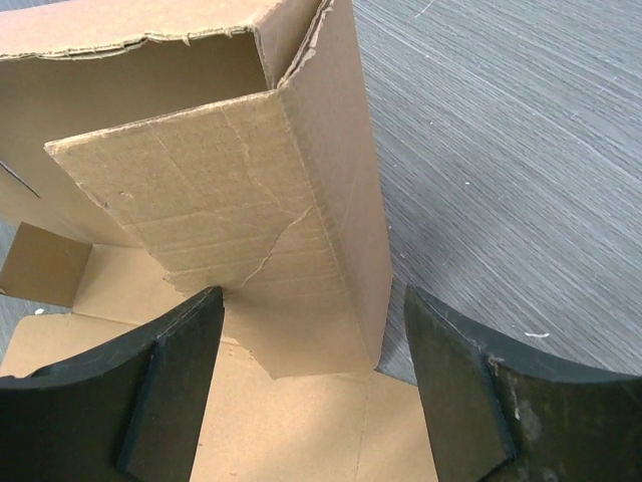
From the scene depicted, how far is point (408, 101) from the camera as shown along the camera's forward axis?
0.289 m

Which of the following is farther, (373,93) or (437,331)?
(373,93)

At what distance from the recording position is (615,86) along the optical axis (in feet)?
0.812

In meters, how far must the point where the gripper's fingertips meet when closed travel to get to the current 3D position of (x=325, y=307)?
0.013

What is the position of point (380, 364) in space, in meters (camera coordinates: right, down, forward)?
(0.039, 0.071, 0.237)

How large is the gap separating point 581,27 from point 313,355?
0.283 m

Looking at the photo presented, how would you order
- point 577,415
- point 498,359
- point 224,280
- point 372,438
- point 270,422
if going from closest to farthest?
point 577,415
point 498,359
point 224,280
point 372,438
point 270,422

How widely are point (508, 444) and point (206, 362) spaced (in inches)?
3.60

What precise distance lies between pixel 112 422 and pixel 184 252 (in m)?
0.066

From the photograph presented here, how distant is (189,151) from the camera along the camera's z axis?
0.314ft

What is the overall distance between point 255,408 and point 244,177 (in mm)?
193

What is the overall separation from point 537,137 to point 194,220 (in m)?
0.233

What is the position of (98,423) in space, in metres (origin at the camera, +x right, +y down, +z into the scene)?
(-0.037, 0.030, 0.067)

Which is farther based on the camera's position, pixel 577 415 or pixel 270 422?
pixel 270 422

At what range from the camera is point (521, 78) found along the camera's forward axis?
26.8 centimetres

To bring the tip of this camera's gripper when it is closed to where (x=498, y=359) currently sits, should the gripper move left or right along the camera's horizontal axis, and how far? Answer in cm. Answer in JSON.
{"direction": "right", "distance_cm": 3.9}

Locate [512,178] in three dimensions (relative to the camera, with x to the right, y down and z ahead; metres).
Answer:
(0.125, -0.043, 0.249)

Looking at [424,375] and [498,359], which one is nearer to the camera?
[498,359]

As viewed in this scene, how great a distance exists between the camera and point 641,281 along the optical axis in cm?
21.1

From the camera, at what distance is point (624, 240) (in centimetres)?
21.9

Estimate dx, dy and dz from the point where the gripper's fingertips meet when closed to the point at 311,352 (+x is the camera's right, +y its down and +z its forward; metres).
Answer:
(0.000, 0.038, 0.055)

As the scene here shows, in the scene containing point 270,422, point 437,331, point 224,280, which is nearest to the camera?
point 437,331

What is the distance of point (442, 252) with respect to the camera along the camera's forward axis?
0.247m

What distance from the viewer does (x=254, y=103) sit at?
0.277 ft

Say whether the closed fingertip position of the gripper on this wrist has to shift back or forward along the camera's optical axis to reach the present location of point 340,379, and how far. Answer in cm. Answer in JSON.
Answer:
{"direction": "forward", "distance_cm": 9.2}

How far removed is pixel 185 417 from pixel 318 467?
0.151 meters

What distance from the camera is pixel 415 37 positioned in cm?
30.6
